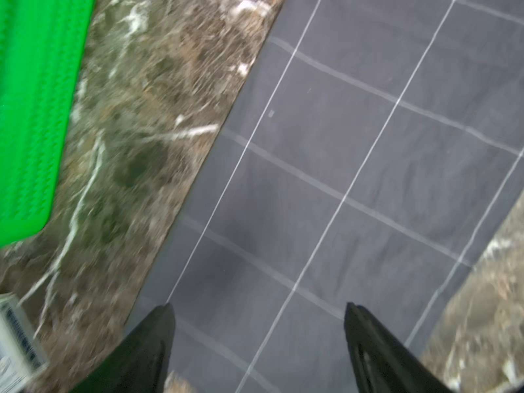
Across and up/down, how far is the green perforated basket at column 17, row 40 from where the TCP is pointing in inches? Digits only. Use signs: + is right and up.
-7.4, 4.3
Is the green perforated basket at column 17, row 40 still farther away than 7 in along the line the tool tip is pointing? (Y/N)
N
